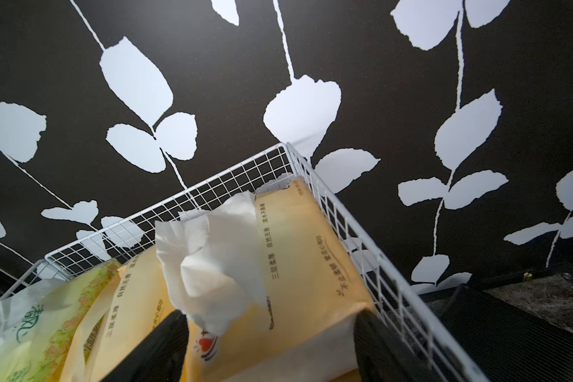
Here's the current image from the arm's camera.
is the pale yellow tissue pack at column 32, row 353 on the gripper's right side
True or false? false
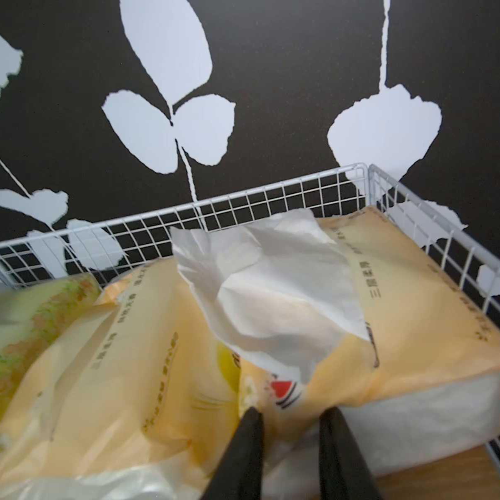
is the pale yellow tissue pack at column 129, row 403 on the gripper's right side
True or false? false
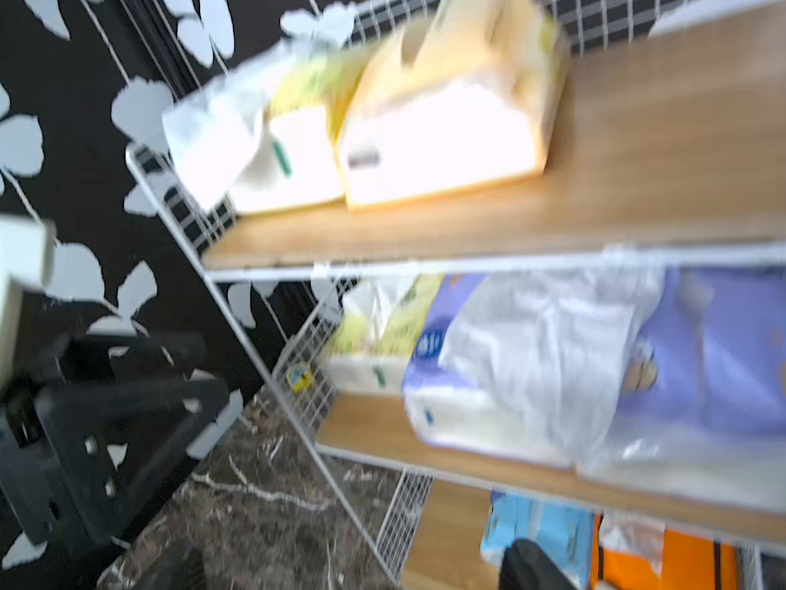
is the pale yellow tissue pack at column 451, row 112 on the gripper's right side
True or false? true
